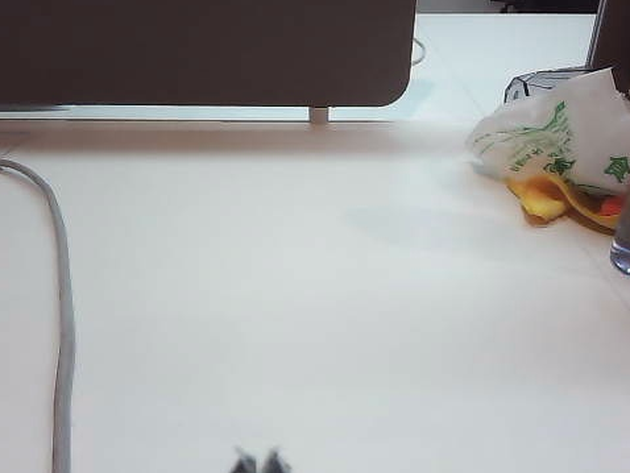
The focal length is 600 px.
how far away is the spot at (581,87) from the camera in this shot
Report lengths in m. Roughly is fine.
0.44 meters
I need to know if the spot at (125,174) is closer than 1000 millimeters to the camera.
yes
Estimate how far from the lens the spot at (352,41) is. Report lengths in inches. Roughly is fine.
24 inches
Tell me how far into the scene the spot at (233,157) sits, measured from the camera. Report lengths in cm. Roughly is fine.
60 centimeters
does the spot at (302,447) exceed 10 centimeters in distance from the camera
yes
